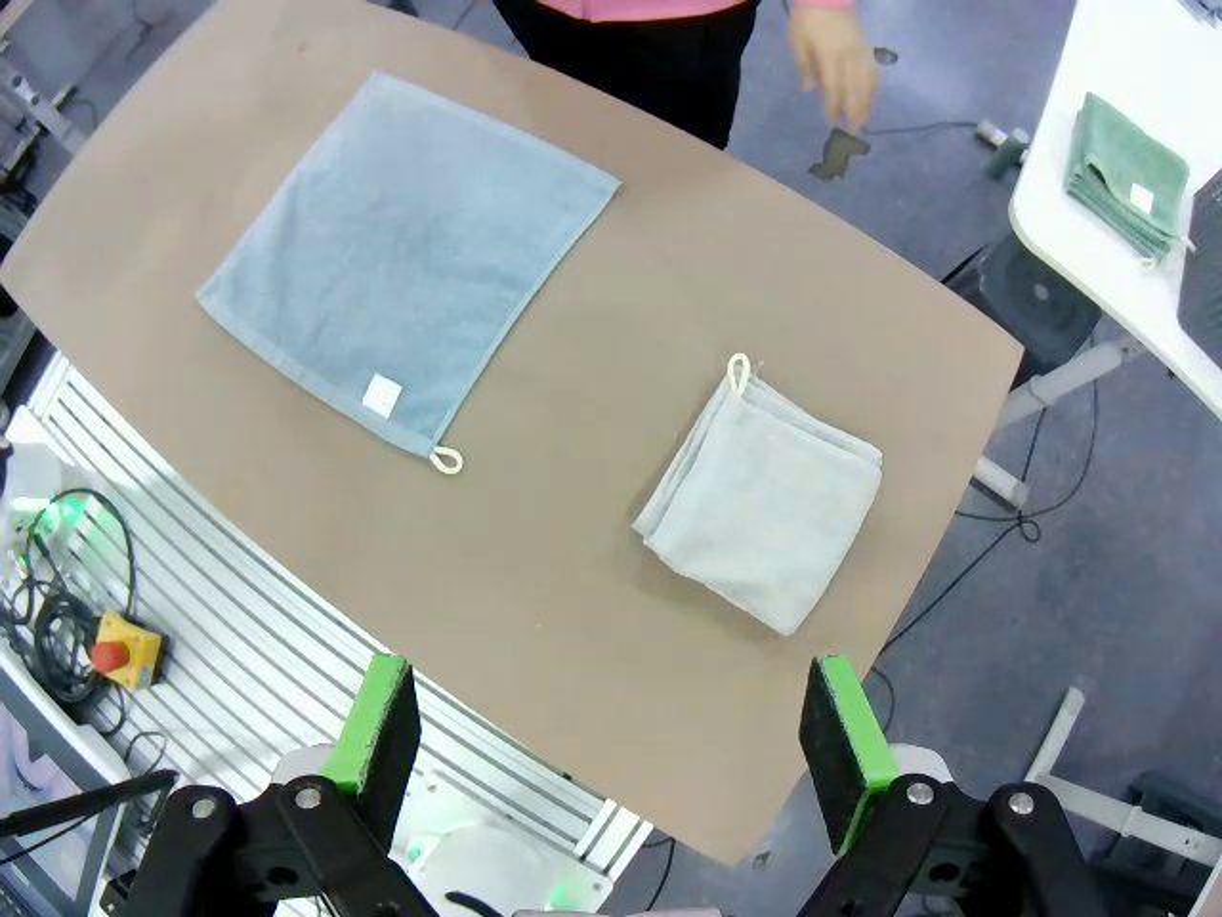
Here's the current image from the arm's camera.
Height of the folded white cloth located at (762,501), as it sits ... 4.6 cm
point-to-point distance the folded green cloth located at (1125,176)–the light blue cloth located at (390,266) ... 88.1 cm
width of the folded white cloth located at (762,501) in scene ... 17.2 cm
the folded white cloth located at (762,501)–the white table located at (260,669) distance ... 59.6 cm
